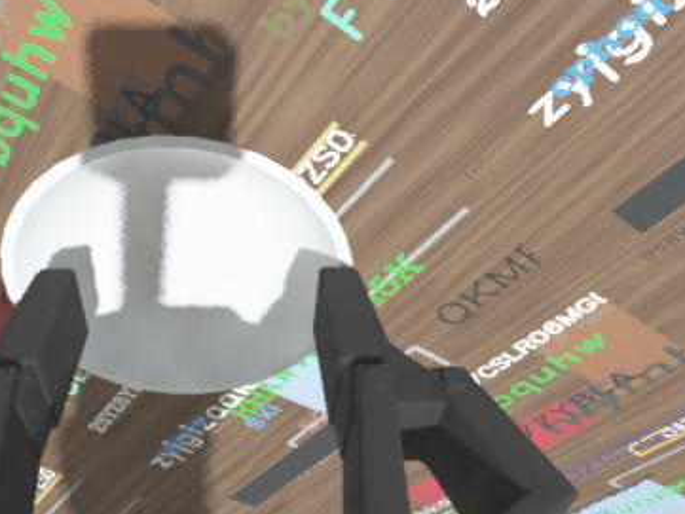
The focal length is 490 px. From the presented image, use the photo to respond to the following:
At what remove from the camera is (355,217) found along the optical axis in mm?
154

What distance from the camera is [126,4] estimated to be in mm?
100

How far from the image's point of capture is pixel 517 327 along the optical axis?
201 millimetres

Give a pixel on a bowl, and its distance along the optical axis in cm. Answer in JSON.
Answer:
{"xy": [181, 260], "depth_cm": 14.9}

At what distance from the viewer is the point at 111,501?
24.8 centimetres

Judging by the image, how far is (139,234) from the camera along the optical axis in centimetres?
13.9

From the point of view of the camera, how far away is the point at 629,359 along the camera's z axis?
223 mm
